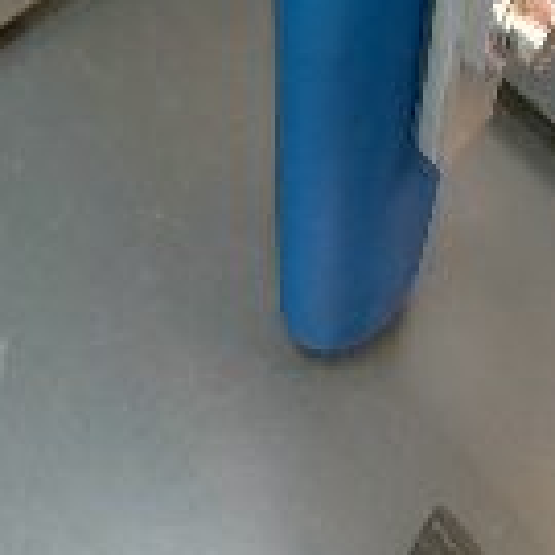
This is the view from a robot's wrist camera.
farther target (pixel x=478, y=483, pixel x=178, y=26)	Pixel x=178, y=26
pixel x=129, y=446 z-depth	191 mm
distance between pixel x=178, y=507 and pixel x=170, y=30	143 mm
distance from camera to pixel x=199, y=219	221 mm
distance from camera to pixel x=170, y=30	258 mm
